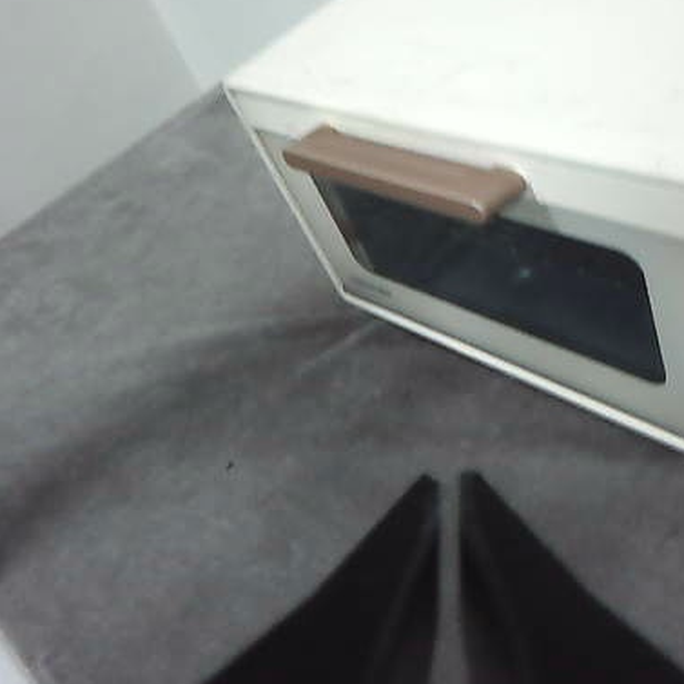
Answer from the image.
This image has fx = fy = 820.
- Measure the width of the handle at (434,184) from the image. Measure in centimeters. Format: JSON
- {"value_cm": 2.3}
